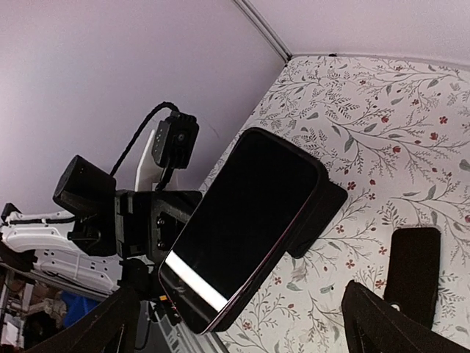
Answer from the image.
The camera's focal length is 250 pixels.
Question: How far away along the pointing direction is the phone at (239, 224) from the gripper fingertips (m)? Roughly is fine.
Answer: around 0.07 m

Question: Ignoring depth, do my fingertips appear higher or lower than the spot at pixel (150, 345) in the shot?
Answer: higher

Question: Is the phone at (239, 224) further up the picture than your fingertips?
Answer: yes

